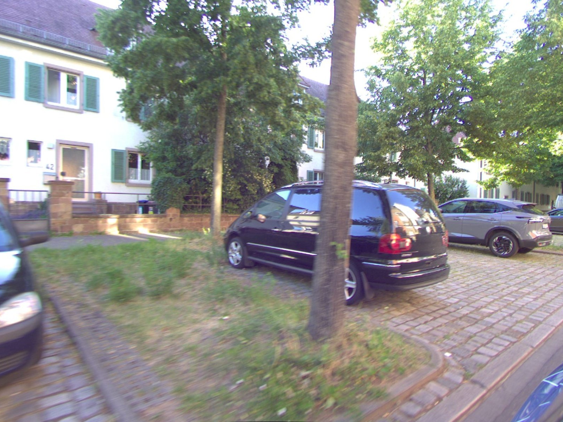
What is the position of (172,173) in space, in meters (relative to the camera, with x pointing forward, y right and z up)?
(12.58, -3.98, 1.31)

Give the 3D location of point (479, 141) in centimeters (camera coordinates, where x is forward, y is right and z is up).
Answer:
(1515, 850, 288)

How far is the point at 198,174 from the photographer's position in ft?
45.8

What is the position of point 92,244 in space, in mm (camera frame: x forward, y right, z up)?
(8163, -4483, -757)

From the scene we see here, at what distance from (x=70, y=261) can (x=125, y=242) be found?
2101mm

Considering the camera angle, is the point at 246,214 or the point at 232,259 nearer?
the point at 246,214

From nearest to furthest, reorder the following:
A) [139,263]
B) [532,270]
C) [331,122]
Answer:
[331,122]
[139,263]
[532,270]

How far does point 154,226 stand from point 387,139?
32.6 ft

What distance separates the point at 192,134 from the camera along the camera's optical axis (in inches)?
514

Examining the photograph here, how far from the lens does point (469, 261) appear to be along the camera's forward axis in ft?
29.0

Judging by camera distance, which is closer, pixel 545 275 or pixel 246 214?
pixel 246 214

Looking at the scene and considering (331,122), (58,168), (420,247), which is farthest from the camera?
(58,168)

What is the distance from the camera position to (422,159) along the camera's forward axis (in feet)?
55.3

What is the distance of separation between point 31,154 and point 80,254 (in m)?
9.01

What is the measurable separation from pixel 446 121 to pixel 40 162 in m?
16.0

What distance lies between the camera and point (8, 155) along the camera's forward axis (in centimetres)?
1222

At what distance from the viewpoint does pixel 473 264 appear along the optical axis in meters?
8.35

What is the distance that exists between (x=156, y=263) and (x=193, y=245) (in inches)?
88.5

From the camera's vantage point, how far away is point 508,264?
8.53 m

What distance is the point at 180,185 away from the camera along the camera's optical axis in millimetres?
11936

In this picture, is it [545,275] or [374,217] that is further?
[545,275]

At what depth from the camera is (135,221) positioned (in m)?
11.3

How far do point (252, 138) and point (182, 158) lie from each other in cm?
421
